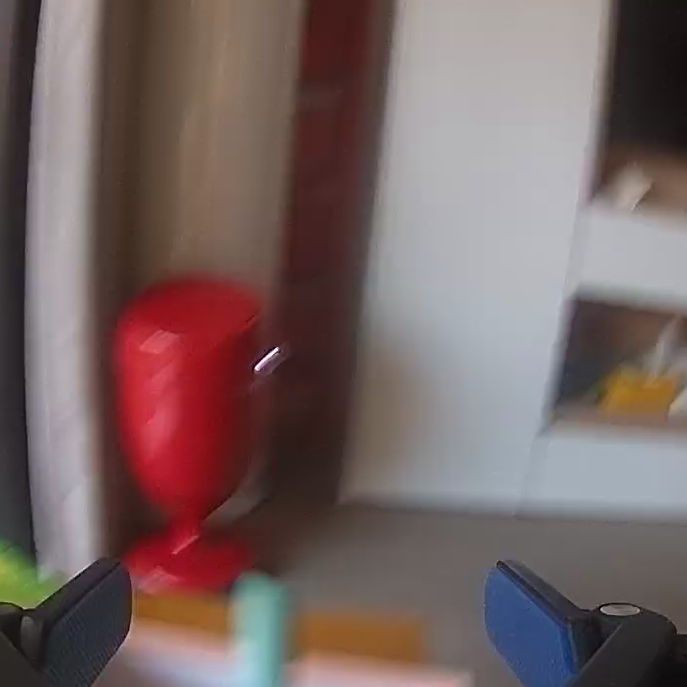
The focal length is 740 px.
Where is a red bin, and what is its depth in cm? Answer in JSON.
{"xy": [188, 339], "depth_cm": 112.7}
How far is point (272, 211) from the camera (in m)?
1.451
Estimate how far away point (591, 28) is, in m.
1.368
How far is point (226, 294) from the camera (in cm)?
124.6
